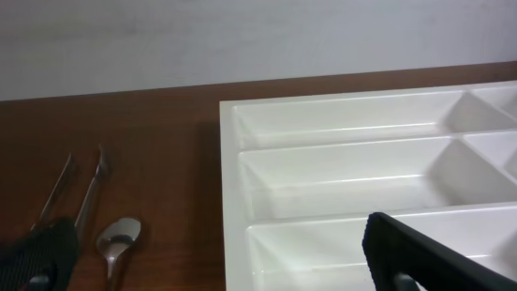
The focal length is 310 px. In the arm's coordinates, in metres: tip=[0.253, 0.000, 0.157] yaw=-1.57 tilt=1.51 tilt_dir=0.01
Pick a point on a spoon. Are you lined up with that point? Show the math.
Spoon: pixel (119, 236)
Spot straight below the gripper: below the image
Offset right in the image: about -0.116 m
Offset up in the image: about 0.141 m
Image right, in the arm's axes = (cos(yaw), sin(yaw)) = (cos(-1.57), sin(-1.57)) = (0.001, -1.000)
Image up, in the arm's axes = (-sin(yaw), cos(yaw)) = (1.000, 0.001)
Move = offset right * image right + offset up * image up = -0.116 * (0.001, -1.000) + 0.141 * (1.000, 0.001) = (0.141, 0.116) m
Target = tip + move = (0.253, 0.000) + (0.141, 0.116) = (0.394, 0.116) m
Distance to move = sqrt(0.141^2 + 0.116^2) = 0.183 m
Lined up (within 0.02 m)? 0.183 >= 0.02, so no
